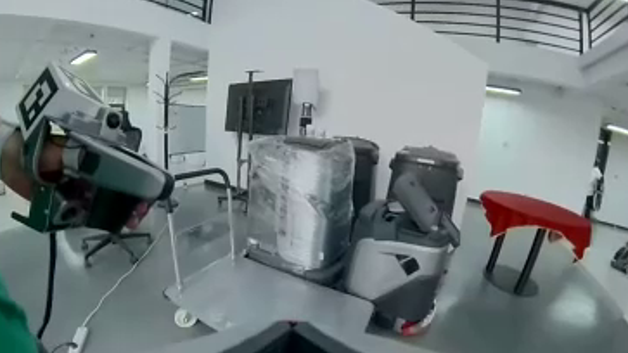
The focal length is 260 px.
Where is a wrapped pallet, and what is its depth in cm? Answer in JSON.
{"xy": [303, 201], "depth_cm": 161.2}
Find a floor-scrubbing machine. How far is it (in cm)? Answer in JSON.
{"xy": [405, 241], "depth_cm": 129.8}
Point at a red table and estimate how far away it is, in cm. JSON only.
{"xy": [535, 220], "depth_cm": 147.4}
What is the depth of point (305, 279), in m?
1.648
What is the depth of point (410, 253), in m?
1.285
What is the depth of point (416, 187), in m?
1.483
